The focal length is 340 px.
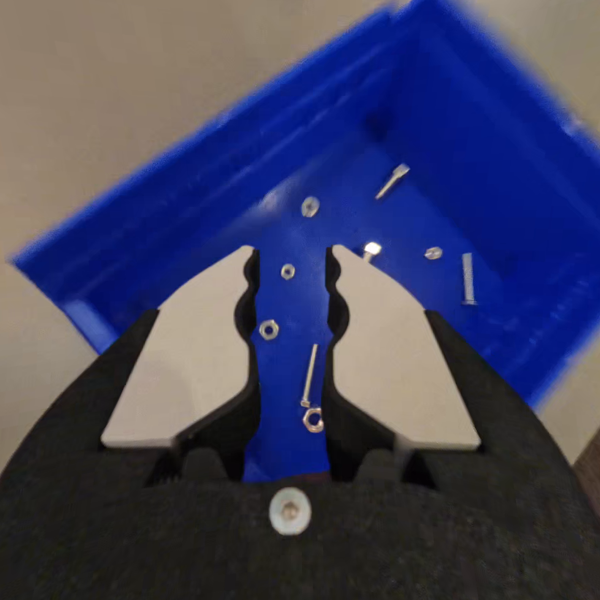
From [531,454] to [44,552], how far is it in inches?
3.09

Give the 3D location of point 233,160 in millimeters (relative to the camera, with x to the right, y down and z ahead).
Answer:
(-40, -86, 201)

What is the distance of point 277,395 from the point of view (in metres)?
0.254

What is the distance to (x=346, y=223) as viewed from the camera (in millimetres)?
277

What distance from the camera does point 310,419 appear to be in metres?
0.255

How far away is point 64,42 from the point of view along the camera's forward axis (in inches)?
10.28

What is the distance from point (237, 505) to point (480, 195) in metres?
0.290

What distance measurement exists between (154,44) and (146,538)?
0.351 m

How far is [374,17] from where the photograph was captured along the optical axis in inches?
7.33

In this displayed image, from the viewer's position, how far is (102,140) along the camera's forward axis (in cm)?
25.9

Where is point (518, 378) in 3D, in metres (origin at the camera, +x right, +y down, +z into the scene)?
(0.120, 0.042, 0.192)

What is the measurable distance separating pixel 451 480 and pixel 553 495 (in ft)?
0.052

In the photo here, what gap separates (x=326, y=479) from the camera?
24.6 cm

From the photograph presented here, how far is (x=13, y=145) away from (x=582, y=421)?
49.8 cm

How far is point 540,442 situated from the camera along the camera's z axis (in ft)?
0.214

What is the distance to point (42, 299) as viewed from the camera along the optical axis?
241 mm

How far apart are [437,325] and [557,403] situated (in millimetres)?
272

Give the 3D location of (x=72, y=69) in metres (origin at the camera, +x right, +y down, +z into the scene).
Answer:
(-0.185, -0.188, 0.260)
